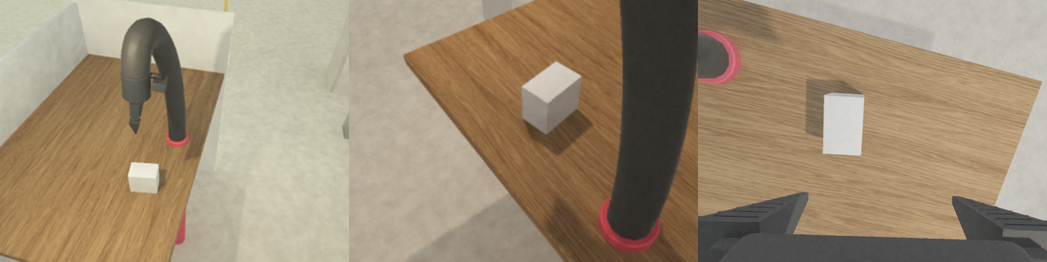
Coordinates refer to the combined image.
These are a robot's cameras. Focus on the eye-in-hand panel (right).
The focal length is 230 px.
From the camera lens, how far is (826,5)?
115.2 centimetres

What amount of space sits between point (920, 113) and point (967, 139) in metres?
0.112

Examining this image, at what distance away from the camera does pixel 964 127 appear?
1.514 ft

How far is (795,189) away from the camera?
0.479 meters

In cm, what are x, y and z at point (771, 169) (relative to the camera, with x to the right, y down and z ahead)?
(-20.1, 7.6, 46.8)

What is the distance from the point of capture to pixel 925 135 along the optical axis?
463 mm

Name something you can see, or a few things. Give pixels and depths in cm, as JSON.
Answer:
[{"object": "box", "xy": [842, 124], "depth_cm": 36.6}]

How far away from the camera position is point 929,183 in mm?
484

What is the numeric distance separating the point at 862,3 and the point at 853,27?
4.74 inches

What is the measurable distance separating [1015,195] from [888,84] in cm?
134.9

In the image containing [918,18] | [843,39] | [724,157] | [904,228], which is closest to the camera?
[843,39]

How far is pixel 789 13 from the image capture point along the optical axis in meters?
0.411

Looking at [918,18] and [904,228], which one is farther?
[918,18]

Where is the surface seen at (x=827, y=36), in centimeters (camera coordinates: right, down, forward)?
(-8.1, -16.9, 42.0)

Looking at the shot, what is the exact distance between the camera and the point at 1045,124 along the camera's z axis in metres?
1.310

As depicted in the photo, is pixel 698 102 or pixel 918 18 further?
pixel 918 18

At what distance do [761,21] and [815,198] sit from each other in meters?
0.348

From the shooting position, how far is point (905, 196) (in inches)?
19.24
